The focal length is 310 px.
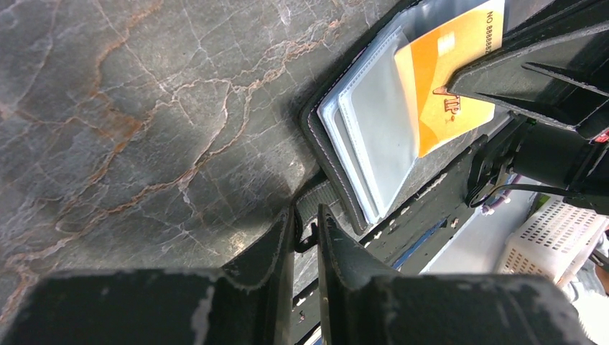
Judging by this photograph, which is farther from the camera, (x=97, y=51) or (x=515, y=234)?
(x=515, y=234)

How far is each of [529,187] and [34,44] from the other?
37.8 centimetres

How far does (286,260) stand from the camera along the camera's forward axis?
0.096 metres

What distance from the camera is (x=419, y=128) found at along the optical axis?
184 millimetres

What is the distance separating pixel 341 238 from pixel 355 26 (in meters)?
0.091

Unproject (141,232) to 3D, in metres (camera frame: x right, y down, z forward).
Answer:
(-0.057, 0.020, 0.106)

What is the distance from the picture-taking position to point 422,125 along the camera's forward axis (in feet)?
0.599

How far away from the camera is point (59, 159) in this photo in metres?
0.082

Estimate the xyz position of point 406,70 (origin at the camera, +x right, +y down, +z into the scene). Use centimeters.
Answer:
(4.8, -5.1, 15.2)

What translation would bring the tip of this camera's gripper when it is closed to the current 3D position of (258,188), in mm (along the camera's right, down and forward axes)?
(-20, -12, -16)

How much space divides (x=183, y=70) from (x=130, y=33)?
0.017 m

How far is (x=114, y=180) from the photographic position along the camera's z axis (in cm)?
9.3

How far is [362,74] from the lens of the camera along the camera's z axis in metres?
0.132

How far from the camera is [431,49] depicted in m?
0.148

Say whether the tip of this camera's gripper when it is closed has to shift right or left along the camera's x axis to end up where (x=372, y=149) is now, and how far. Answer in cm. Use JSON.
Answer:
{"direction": "right", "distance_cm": 3.4}

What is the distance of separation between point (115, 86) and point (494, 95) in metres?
0.178

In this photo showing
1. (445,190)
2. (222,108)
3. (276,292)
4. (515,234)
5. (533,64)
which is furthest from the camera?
(515,234)

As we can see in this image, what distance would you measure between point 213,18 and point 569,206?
33.26 inches

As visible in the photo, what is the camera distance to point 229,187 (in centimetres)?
12.3

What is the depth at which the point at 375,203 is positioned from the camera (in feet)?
0.585

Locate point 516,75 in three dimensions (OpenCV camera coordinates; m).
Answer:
(0.108, -0.051, 0.161)

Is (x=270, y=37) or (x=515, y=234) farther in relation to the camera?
(x=515, y=234)

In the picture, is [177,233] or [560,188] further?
[560,188]

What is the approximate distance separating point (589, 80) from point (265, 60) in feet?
0.554

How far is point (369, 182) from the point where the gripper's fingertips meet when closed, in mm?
40

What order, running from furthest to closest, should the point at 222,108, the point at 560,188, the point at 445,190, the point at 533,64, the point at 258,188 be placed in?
the point at 560,188 > the point at 445,190 > the point at 533,64 > the point at 258,188 > the point at 222,108

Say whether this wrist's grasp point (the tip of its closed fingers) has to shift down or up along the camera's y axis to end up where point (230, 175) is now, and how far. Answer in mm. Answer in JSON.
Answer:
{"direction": "up", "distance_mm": 18}
